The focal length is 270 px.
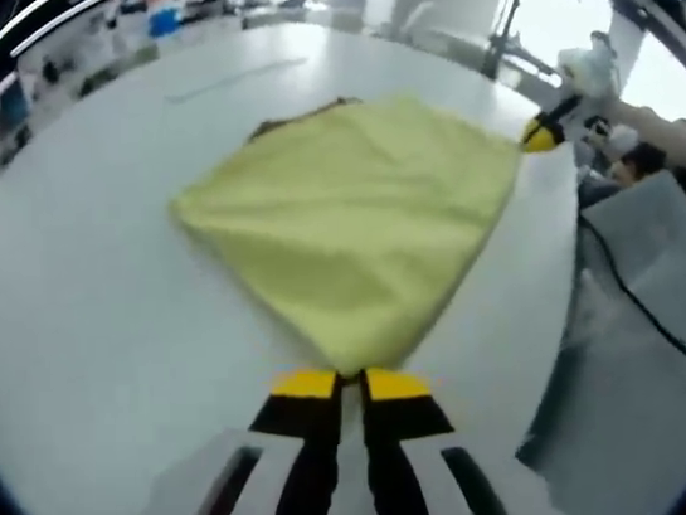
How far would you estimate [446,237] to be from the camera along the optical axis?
0.608 ft

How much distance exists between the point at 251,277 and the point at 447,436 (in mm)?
135

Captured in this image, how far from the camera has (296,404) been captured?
7.9 centimetres

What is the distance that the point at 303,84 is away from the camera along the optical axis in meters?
0.345

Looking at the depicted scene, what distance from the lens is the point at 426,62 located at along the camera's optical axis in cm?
52.8

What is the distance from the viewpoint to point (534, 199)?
24.4 centimetres

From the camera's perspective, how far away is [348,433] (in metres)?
0.117

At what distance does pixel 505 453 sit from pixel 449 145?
0.296 meters

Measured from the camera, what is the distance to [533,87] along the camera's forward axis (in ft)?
4.370

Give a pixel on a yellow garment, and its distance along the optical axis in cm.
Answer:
[356, 213], 18.9 cm

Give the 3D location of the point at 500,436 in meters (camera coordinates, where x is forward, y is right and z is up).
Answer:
(0.115, 0.095, -0.110)

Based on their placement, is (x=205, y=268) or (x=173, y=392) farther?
(x=205, y=268)

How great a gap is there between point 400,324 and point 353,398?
0.165ft

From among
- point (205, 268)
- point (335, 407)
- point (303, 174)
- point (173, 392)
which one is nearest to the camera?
point (335, 407)

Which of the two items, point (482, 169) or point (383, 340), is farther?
point (482, 169)

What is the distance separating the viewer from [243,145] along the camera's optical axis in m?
0.222

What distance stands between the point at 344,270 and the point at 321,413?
0.096 meters

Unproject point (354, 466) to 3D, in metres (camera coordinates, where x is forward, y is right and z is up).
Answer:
(0.107, 0.005, -0.107)
